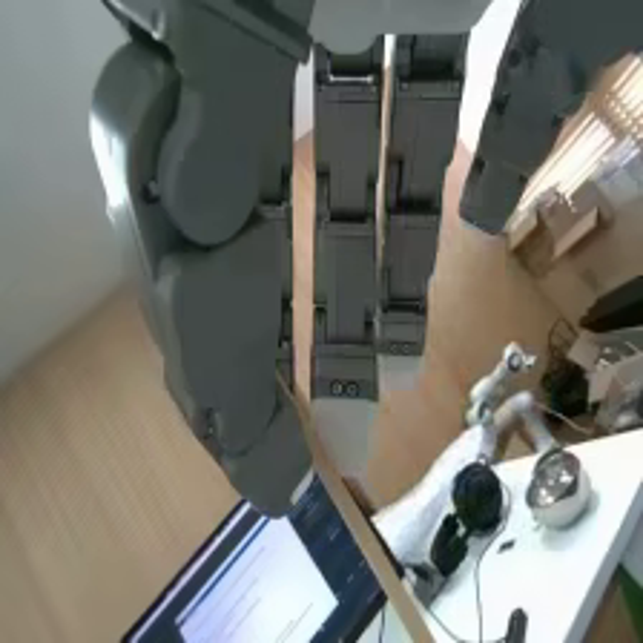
how far away is the spot at (449, 495) from the camera in this shot
A) 29.4 feet
B) 6.8 feet
C) 14.1 feet
D) 3.3 feet
D
State how much farther from the camera the spot at (529, 285) is than the spot at (104, 354).
A) 2.0 feet
B) 1.4 feet
C) 3.0 feet
A
How far is the spot at (27, 245) from where the picture was taken?
A) 1.6 feet
B) 6.0 feet
C) 11.5 feet
D) 3.1 feet
B
How far does the camera sit from the spot at (27, 604)?
A) 6.9 feet
B) 1.9 feet
C) 3.6 feet
A
Find the distance between the spot at (429, 365) and the camera.
A) 14.2 feet
B) 5.7 feet
C) 9.0 feet
C
Distance of the spot at (543, 354) from the lens?
A) 9.8 feet
B) 21.2 feet
A
